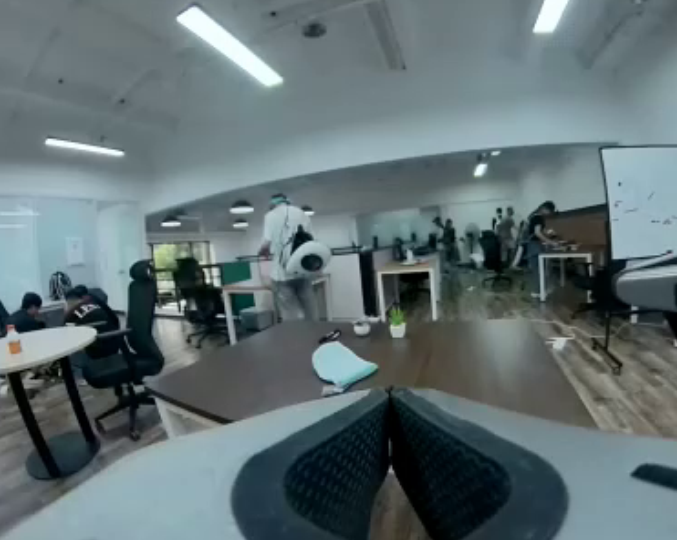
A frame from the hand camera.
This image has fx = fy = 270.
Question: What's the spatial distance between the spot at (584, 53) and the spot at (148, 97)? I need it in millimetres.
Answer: 6092

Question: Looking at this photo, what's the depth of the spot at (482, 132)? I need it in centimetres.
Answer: 276.5

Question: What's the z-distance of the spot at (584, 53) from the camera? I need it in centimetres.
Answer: 195.0

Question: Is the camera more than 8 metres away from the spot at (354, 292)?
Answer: nope

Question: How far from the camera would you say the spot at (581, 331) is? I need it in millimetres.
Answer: 2150

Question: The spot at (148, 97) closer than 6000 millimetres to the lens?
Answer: yep

